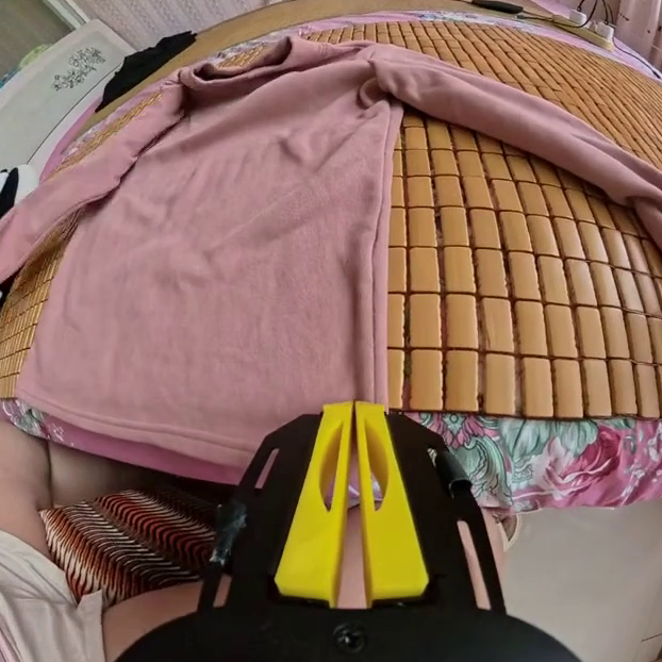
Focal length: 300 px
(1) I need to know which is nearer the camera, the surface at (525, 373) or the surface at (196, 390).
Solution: Should be the surface at (525, 373).
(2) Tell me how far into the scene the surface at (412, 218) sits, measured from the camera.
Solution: It's roughly 0.243 m from the lens.
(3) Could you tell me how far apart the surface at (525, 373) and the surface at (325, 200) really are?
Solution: 0.204 m
